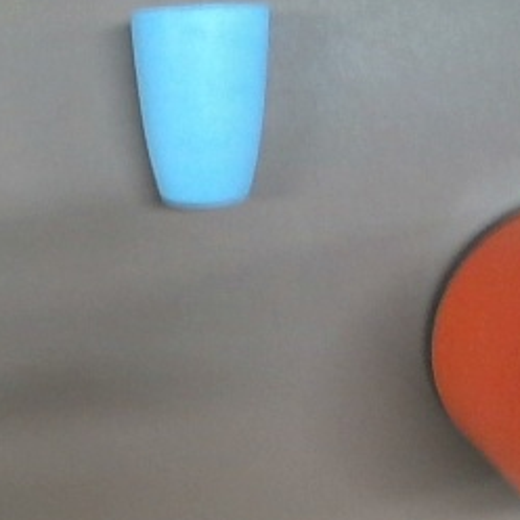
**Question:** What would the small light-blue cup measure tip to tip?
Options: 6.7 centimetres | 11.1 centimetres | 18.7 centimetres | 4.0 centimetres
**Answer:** 11.1 centimetres

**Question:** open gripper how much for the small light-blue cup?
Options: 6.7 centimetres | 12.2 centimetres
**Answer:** 6.7 centimetres

